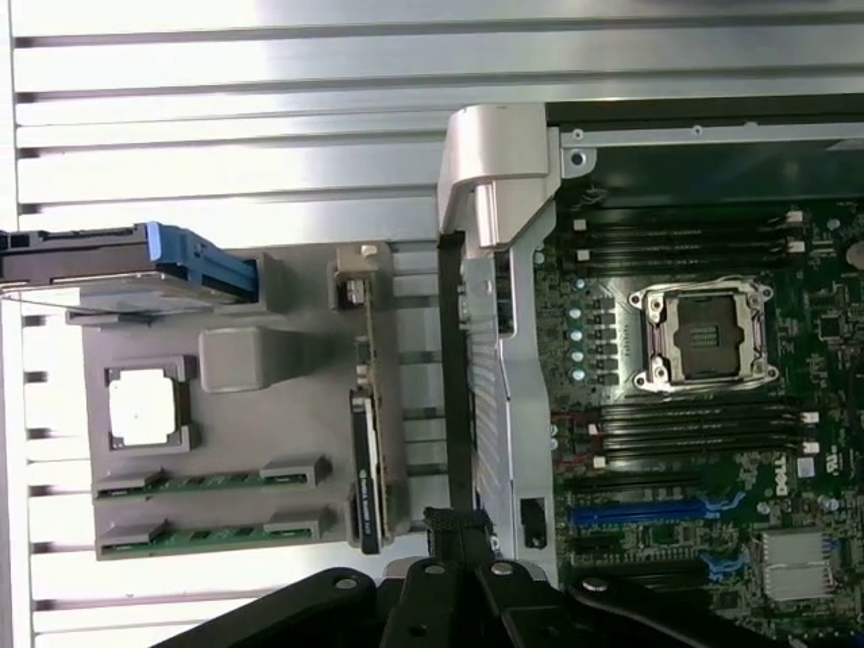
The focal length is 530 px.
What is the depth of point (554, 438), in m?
0.35
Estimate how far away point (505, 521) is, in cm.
22.7
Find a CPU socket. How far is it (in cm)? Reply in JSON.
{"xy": [706, 344], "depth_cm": 36.3}
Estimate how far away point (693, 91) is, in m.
0.39
